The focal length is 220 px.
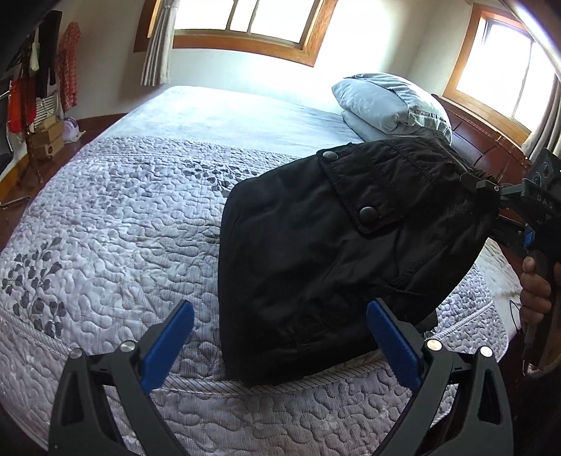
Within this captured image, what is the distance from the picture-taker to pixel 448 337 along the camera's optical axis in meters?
0.31

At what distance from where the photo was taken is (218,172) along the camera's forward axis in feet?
1.56

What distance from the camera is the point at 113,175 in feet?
1.23

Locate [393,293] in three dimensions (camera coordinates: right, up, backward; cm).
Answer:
(9.2, -4.5, -15.5)

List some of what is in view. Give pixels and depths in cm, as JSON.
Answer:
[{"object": "grey quilted bedspread", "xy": [123, 228], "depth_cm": 28.6}]

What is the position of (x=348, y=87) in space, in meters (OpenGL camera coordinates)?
(0.441, 0.983, -1.103)

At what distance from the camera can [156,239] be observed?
295mm

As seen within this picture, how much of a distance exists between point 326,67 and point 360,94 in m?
0.90

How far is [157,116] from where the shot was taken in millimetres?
679

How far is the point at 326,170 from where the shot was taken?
0.23 meters

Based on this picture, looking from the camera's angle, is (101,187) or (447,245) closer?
(447,245)

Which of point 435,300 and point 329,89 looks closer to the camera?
point 435,300

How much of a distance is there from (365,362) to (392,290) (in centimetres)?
16.5

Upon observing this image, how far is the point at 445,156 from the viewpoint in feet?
0.57

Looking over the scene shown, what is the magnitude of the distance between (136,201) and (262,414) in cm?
39.9

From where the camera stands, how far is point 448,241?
14.7cm
